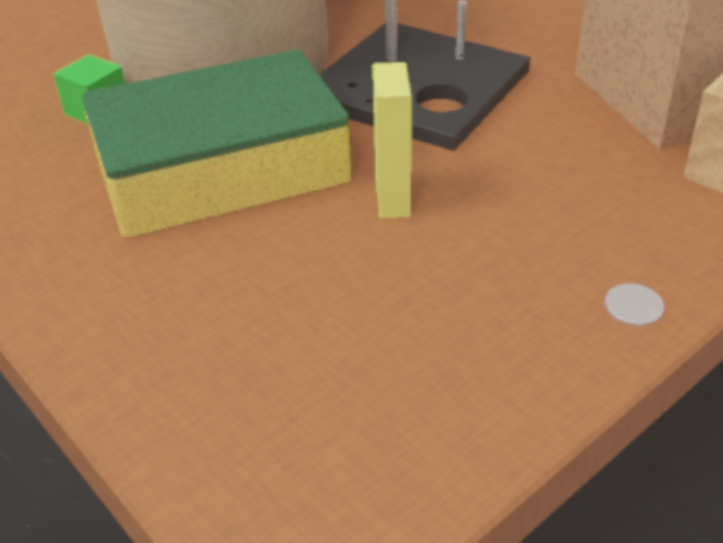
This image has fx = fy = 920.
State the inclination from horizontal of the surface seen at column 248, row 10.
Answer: 89 deg
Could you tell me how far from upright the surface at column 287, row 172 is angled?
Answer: 0 deg
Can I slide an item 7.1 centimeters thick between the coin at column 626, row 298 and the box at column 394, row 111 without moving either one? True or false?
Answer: true
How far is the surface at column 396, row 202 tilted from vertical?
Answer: 0 deg
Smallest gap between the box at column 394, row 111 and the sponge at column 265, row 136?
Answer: 1.3 centimeters
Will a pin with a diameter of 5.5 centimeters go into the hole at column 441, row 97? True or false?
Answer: false
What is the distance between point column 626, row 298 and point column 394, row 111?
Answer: 12.8 centimeters
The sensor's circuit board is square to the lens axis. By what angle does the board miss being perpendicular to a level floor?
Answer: 41 deg
